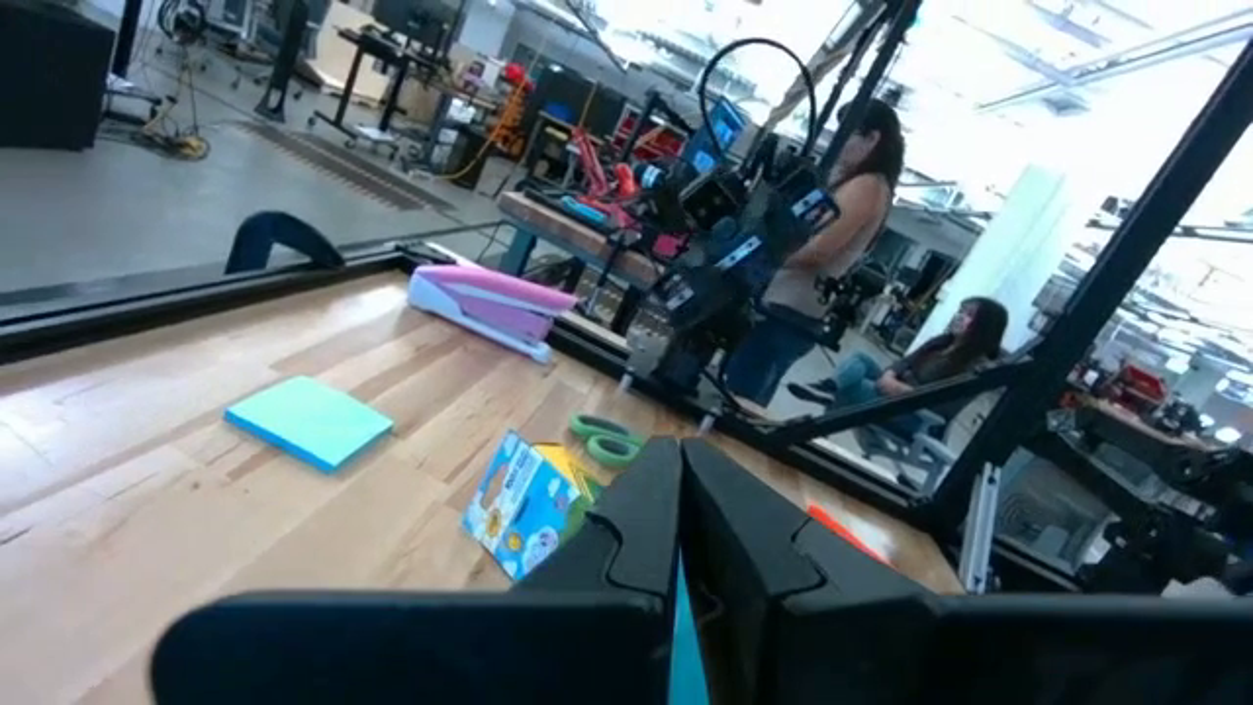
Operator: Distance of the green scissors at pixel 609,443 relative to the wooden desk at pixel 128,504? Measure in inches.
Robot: 14.5
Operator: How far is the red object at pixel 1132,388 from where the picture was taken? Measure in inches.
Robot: 148.6
